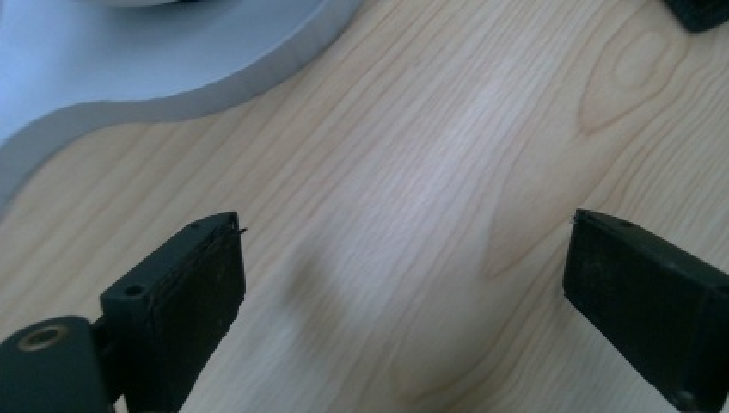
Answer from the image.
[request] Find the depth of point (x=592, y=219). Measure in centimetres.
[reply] Approximately 8.2 cm.
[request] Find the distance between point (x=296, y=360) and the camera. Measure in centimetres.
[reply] Somewhere near 11.3 cm.
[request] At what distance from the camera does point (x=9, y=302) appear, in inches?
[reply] I'd say 5.2 in.
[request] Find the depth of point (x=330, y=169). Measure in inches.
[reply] Depth: 5.0 in.
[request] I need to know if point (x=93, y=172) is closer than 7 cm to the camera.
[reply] no
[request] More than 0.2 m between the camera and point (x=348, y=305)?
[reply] no
